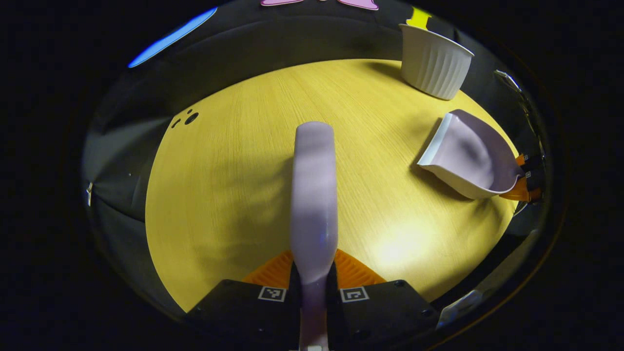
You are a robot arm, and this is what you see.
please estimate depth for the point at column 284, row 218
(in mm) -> roughly 164 mm
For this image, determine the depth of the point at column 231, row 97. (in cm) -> roughly 30.7 cm
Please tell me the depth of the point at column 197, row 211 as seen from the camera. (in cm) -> roughly 17.5 cm
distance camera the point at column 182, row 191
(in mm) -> roughly 193 mm
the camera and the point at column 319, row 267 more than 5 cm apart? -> yes
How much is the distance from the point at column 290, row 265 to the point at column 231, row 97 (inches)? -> roughly 16.3 in
